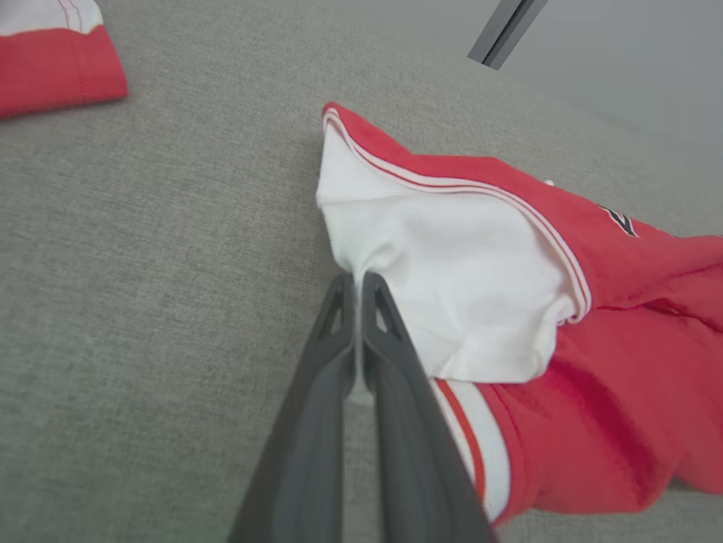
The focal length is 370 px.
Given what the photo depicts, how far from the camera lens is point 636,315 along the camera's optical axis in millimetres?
198

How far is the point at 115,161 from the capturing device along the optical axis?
0.151 metres

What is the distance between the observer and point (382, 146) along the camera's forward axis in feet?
0.591

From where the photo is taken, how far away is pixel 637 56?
1.862 feet

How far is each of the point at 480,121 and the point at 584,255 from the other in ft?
0.424

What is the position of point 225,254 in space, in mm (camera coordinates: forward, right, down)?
(148, -54, -7)

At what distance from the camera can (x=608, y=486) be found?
0.133 m

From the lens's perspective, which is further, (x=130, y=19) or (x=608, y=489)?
(x=130, y=19)

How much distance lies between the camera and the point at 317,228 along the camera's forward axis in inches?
6.54

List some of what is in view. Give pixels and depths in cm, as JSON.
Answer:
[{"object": "white sleeve", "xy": [443, 286], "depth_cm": 14.3}]

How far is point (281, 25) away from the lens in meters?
0.240

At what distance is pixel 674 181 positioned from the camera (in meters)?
0.322

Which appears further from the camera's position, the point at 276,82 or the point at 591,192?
the point at 591,192

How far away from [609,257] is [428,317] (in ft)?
0.364

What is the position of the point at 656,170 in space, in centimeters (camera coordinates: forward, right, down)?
(31.8, 26.6, -9.1)

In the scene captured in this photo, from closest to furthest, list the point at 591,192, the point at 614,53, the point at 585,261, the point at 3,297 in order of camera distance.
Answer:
the point at 3,297, the point at 585,261, the point at 591,192, the point at 614,53

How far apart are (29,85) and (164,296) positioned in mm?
109

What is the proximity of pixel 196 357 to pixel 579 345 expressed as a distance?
0.517 ft
